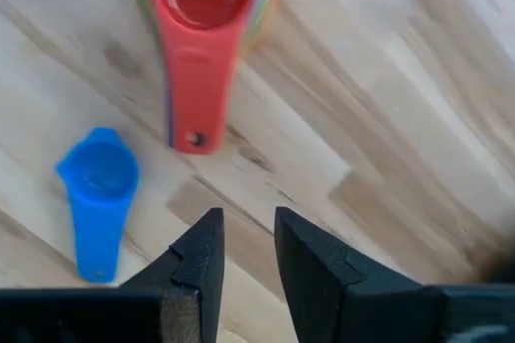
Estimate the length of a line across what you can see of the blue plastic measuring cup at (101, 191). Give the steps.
True size ≈ 10.8 cm
Opposite edges: (89, 132), (117, 263)
Size in pixels = √((117 - 89)² + (263 - 132)²) = 134 px
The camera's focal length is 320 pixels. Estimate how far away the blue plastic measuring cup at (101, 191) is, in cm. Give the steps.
Distance from the camera = focal length × true size / size in pixels = 320 × 10.8 / 134 = 25.8 cm
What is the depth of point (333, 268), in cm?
6.5
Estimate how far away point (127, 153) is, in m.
0.24
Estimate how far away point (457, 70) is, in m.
0.28
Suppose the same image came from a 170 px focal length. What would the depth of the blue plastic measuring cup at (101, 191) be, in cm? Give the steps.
Distance from the camera = focal length × true size / size in pixels = 170 × 10.8 / 134 = 13.7 cm
